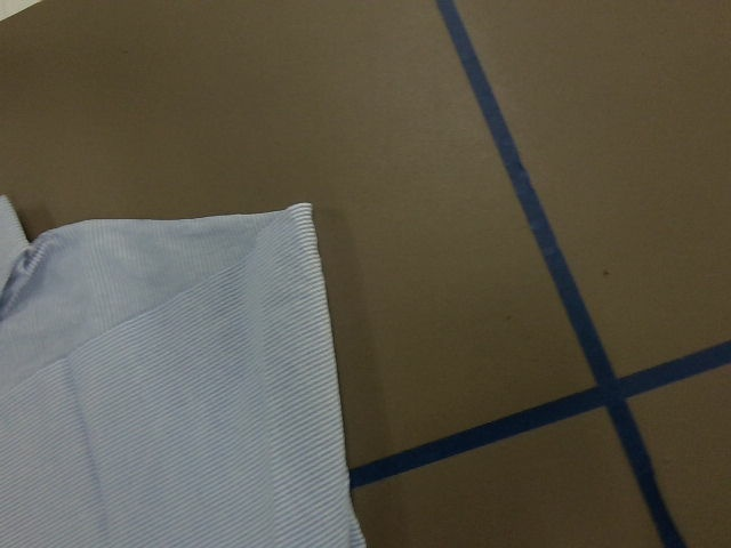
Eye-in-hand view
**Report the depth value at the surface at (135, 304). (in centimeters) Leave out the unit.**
32.8

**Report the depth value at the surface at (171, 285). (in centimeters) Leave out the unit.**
32.6

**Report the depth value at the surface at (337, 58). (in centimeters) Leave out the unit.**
34.0

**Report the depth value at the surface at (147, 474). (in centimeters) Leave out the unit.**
29.8

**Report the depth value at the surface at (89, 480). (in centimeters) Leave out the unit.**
30.4

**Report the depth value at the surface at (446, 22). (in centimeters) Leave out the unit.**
33.0

